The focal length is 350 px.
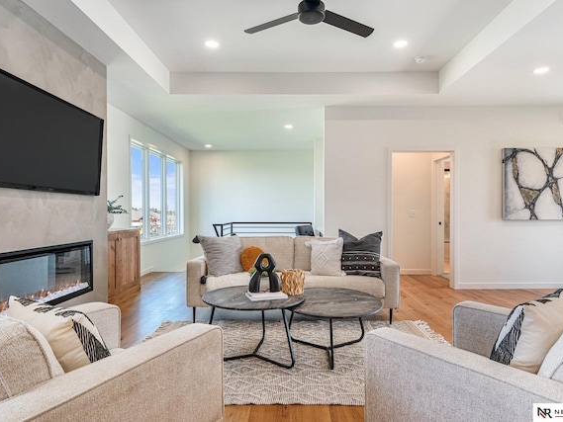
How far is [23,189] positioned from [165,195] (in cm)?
497

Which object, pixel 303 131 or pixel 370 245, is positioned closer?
pixel 370 245

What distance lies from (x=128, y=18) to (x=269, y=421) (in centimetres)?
337

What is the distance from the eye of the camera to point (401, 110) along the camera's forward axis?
15.9 feet

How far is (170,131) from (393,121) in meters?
4.09

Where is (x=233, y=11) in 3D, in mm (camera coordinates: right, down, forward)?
(-414, -1715, 2996)

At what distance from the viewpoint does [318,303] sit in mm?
2509

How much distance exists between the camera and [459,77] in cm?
380

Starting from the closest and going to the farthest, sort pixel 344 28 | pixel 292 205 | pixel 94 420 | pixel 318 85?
pixel 94 420, pixel 344 28, pixel 318 85, pixel 292 205

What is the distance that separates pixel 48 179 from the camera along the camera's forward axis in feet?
8.81

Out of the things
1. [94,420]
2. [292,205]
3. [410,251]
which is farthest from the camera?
[292,205]

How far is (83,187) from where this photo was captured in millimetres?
3128

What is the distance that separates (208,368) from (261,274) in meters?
1.25

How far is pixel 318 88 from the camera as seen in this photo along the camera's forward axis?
438cm

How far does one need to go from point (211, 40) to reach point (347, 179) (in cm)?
247

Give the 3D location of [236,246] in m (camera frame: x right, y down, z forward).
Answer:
(-0.47, 0.38, 3.73)

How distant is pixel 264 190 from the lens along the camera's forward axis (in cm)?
871

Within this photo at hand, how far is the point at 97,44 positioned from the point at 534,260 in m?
5.84

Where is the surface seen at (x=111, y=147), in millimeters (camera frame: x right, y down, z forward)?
(-2434, -908, 5040)

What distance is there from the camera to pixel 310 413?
1.86m

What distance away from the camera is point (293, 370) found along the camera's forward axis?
7.62 ft

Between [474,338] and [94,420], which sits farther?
[474,338]
